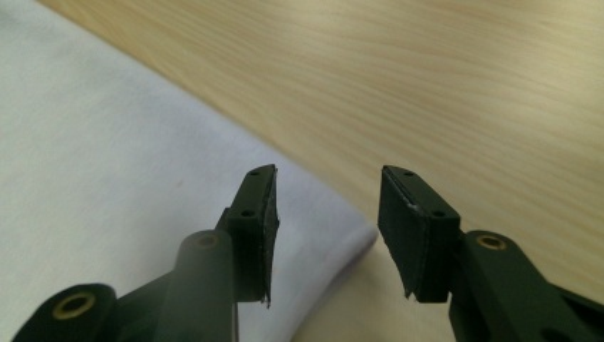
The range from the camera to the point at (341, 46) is 0.209 m.
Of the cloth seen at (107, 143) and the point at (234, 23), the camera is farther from the point at (234, 23).
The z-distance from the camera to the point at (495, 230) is 0.142 m.
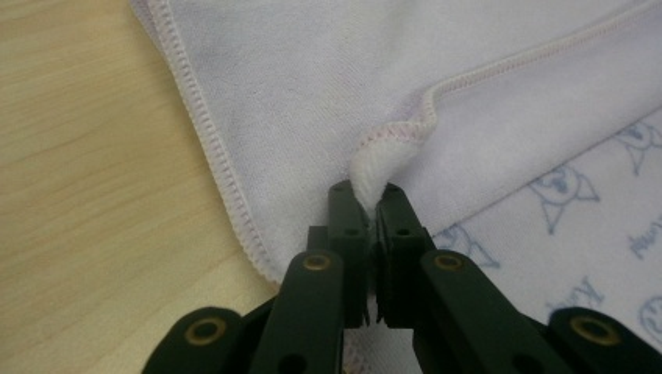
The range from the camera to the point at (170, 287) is 0.101 m.
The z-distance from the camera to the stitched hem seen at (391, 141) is 0.110 m.
